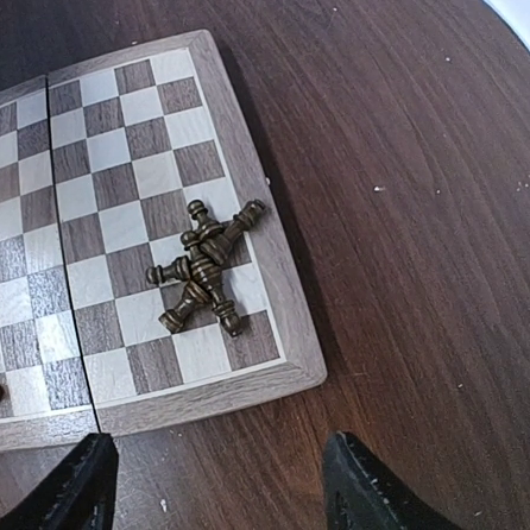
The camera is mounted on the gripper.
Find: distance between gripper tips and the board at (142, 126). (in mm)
241 mm.
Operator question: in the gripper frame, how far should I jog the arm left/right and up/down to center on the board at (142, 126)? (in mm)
Left: 54 mm and up: 50 mm.
